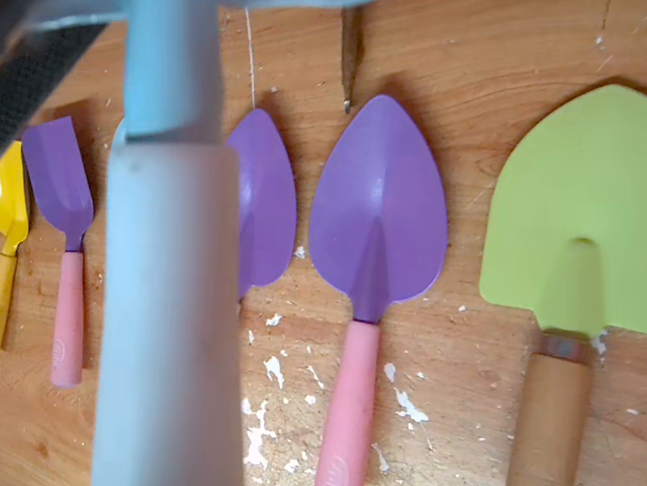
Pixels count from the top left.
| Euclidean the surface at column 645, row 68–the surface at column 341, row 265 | 14.9 cm |
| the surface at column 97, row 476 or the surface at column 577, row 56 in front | The surface at column 97, row 476 |
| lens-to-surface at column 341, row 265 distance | 30.2 cm |
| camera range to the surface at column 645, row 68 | 26.2 cm |
